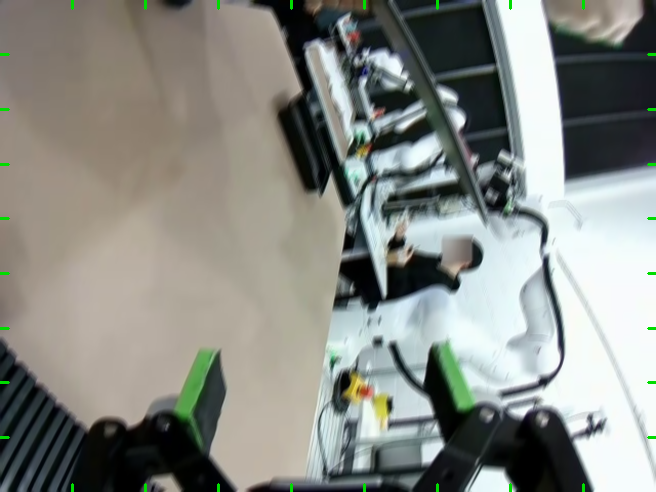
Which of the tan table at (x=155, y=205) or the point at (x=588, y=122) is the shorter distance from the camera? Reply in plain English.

Of the tan table at (x=155, y=205) and the point at (x=588, y=122), the lower depth value goes to the tan table at (x=155, y=205).

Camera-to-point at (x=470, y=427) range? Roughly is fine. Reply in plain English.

In this image, the depth of the point at (x=470, y=427) is roughly 3 inches.

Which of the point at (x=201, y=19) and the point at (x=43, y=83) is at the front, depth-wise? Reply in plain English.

Of the point at (x=43, y=83) and the point at (x=201, y=19), the one nearer the lens is the point at (x=43, y=83).

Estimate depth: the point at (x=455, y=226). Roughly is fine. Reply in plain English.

The distance between the lens and the point at (x=455, y=226) is 183 inches.

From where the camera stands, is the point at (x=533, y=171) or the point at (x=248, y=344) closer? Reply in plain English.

In this photo, of the point at (x=533, y=171) and the point at (x=248, y=344), the one closer to the camera is the point at (x=248, y=344).

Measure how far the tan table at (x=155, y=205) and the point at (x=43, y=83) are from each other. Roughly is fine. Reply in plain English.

Going straight from the tan table at (x=155, y=205) to the point at (x=43, y=83) covers 5 inches.

